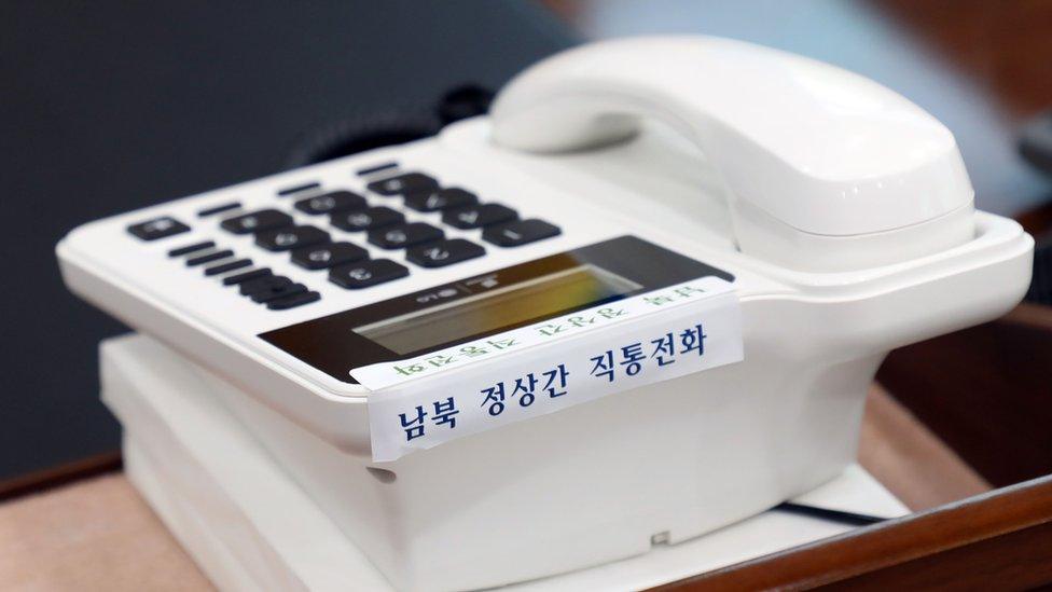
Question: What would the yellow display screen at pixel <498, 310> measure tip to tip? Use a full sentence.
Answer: Along its longest axis, the yellow display screen at pixel <498, 310> measures 7.5 centimeters.

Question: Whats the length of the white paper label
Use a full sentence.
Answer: The estimated length of the white paper label is 9.5 centimeters.

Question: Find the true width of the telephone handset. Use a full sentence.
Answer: Side to side, the width of the telephone handset is about 5.4 centimeters.

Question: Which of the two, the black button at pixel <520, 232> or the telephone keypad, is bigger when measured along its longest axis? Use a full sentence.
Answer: In actual size, the bigger of the telephone keypad and the black button at pixel <520, 232> is the telephone keypad.

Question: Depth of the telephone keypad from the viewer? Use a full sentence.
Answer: The depth of the telephone keypad is 60.5 centimeters.

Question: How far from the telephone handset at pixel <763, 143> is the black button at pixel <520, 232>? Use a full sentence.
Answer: The telephone handset at pixel <763, 143> lies at a distance from the black button at pixel <520, 232> of about 7.8 centimeters.

